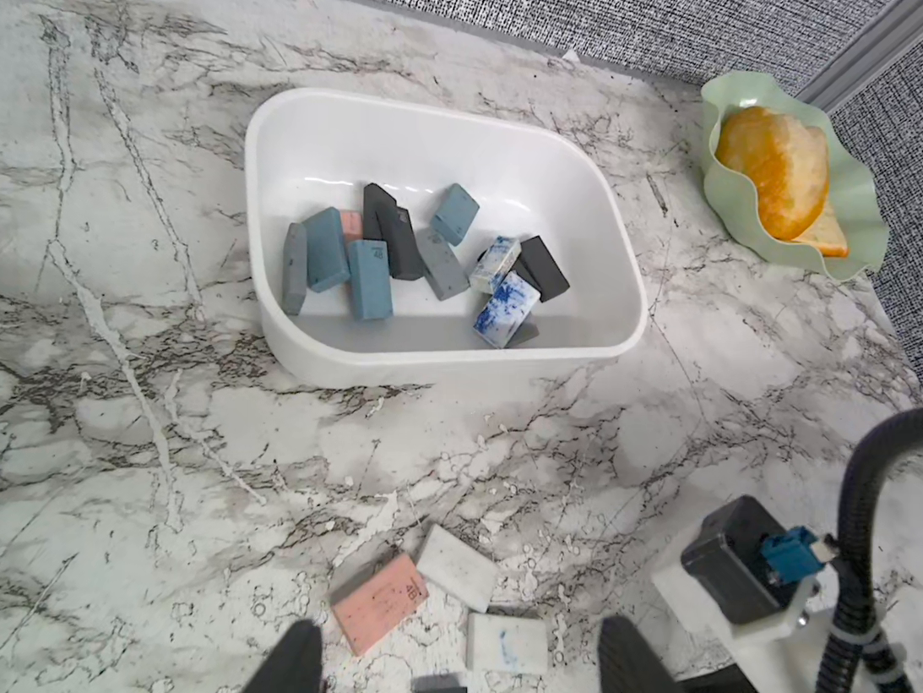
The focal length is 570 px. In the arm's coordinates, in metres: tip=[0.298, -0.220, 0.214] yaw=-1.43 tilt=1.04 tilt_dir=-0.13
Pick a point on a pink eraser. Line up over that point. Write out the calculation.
Pink eraser: pixel (386, 599)
Where the gripper would land: (264, 657)
Offset right in the image ≈ 0.053 m
Offset up in the image ≈ 0.023 m
Image right, in the arm's axes = (cos(yaw), sin(yaw)) = (cos(-1.43), sin(-1.43)) = (0.140, -0.990)
Image up, in the arm's axes = (-sin(yaw), cos(yaw)) = (0.990, 0.140)
Move = offset right × image right + offset up × image up = 0.053 × (0.140, -0.990) + 0.023 × (0.990, 0.140) = (0.030, -0.049) m
Goal = tip + move = (0.298, -0.220) + (0.030, -0.049) = (0.328, -0.269) m
Length of the move = √(0.030² + (-0.049)²) = 0.057 m
Lined up already (within 0.02 m)? 0.057 ≥ 0.02, so no
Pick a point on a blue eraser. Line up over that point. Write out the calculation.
Blue eraser: pixel (369, 254)
Where the gripper would land: (264, 657)
Offset right in the image ≈ 0.024 m
Offset up in the image ≈ 0.193 m
Image right, in the arm's axes = (cos(yaw), sin(yaw)) = (cos(-1.43), sin(-1.43)) = (0.140, -0.990)
Image up, in the arm's axes = (-sin(yaw), cos(yaw)) = (0.990, 0.140)
Move = offset right × image right + offset up × image up = 0.024 × (0.140, -0.990) + 0.193 × (0.990, 0.140) = (0.194, 0.003) m
Goal = tip + move = (0.298, -0.220) + (0.194, 0.003) = (0.492, -0.217) m
Length of the move = √(0.194² + 0.003²) = 0.194 m
Lined up already (within 0.02 m)? 0.194 ≥ 0.02, so no
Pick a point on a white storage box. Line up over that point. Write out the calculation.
White storage box: pixel (329, 141)
Where the gripper would land: (264, 657)
Offset right in the image ≈ -0.008 m (measured in the arm's xy plane; from this camera angle, the point appears right of the landing spot)
Offset up in the image ≈ 0.259 m
Image right, in the arm's axes = (cos(yaw), sin(yaw)) = (cos(-1.43), sin(-1.43)) = (0.140, -0.990)
Image up, in the arm's axes = (-sin(yaw), cos(yaw)) = (0.990, 0.140)
Move = offset right × image right + offset up × image up = -0.008 × (0.140, -0.990) + 0.259 × (0.990, 0.140) = (0.255, 0.044) m
Goal = tip + move = (0.298, -0.220) + (0.255, 0.044) = (0.553, -0.176) m
Length of the move = √(0.255² + 0.044²) = 0.259 m
Lined up already (within 0.02 m)? 0.259 ≥ 0.02, so no
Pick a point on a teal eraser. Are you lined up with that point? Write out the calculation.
Teal eraser: pixel (324, 226)
Where the gripper would land: (264, 657)
Offset right in the image ≈ -0.002 m
Offset up in the image ≈ 0.208 m
Image right, in the arm's axes = (cos(yaw), sin(yaw)) = (cos(-1.43), sin(-1.43)) = (0.140, -0.990)
Image up, in the arm's axes = (-sin(yaw), cos(yaw)) = (0.990, 0.140)
Move = offset right × image right + offset up × image up = -0.002 × (0.140, -0.990) + 0.208 × (0.990, 0.140) = (0.206, 0.031) m
Goal = tip + move = (0.298, -0.220) + (0.206, 0.031) = (0.504, -0.189) m
Length of the move = √(0.206² + 0.031²) = 0.208 m
Lined up (within 0.02 m)? 0.208 ≥ 0.02, so no
